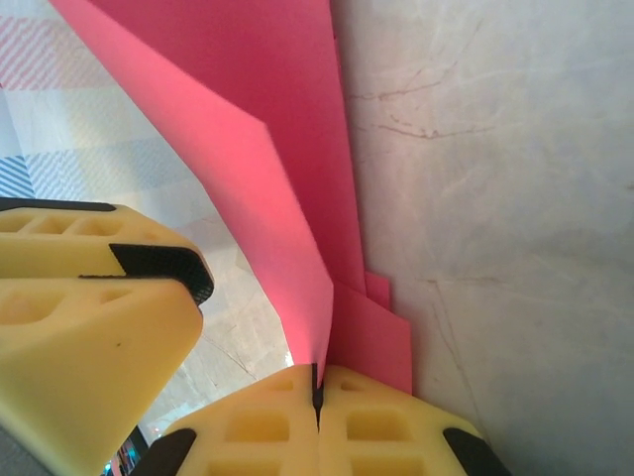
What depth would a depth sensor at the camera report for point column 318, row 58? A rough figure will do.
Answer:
7 cm
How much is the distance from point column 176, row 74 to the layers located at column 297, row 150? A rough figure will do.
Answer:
3 cm
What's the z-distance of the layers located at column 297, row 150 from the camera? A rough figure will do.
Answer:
7 cm
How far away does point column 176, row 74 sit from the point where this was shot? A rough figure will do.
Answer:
8 cm
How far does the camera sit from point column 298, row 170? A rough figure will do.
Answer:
7 cm
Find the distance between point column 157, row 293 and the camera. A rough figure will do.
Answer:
8 cm
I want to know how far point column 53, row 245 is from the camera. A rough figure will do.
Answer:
10 cm
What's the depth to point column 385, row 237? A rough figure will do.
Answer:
7 cm
